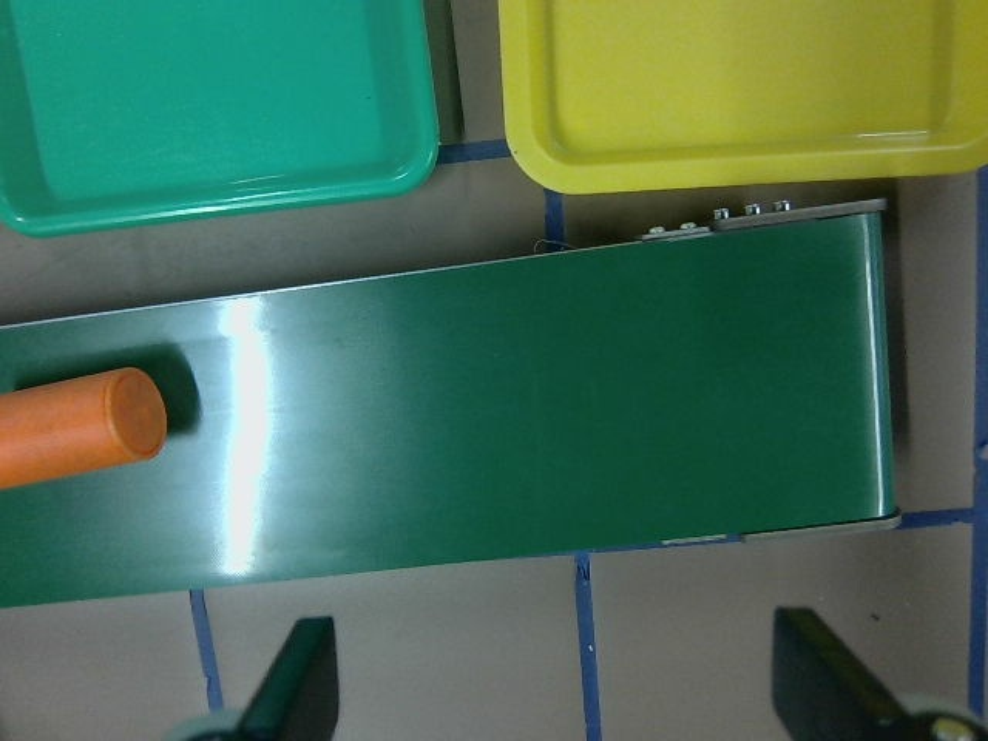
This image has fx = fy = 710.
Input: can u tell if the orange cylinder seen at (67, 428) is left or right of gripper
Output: left
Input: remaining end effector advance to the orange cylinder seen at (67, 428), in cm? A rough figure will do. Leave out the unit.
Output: 17
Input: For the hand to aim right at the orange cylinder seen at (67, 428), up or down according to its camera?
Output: up
